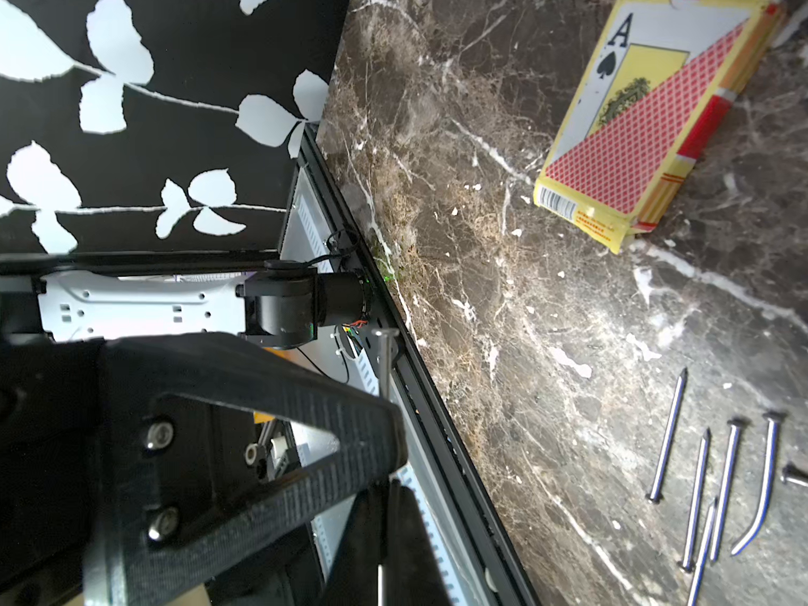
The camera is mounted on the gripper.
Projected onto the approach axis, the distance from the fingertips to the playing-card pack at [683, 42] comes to 5.2 in.
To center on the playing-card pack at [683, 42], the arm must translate right.
